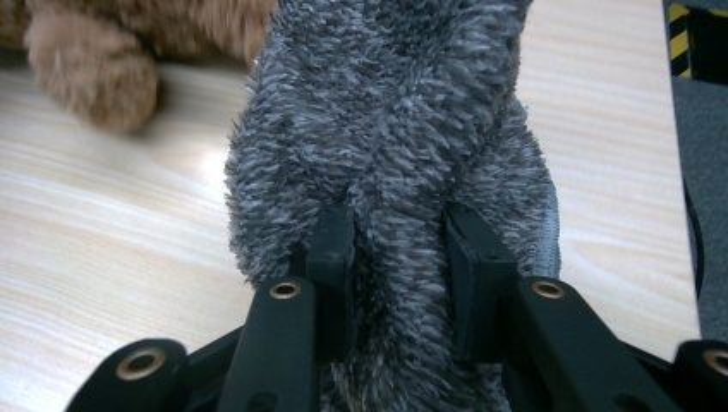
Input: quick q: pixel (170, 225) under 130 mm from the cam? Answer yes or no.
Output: no
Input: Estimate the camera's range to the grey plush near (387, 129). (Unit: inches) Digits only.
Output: 3.7
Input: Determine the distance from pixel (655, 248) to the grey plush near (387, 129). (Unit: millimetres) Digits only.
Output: 179
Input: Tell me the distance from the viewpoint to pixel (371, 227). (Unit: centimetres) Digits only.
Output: 9.2
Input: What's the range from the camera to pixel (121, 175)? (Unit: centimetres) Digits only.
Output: 21.7
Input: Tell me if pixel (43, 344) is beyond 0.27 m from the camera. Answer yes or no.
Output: no
